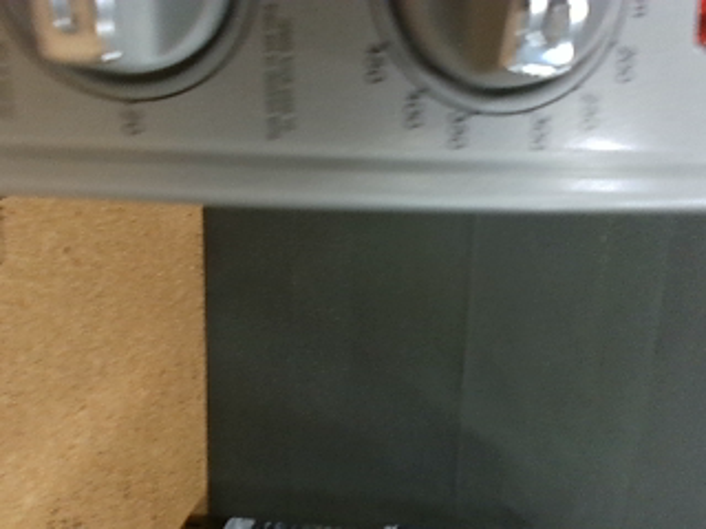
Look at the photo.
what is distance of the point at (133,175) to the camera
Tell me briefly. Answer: The range from the camera to the point at (133,175) is 4.6 in.
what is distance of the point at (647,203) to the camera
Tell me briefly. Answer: The range from the camera to the point at (647,203) is 4.8 in.
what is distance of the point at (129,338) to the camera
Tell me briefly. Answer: The range from the camera to the point at (129,338) is 14.9 in.
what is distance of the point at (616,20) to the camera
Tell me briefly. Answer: The range from the camera to the point at (616,20) is 4.5 in.
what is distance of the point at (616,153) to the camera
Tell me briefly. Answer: The range from the camera to the point at (616,153) is 4.7 in.
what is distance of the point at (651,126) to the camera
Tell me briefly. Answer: The range from the camera to the point at (651,126) is 4.7 in.
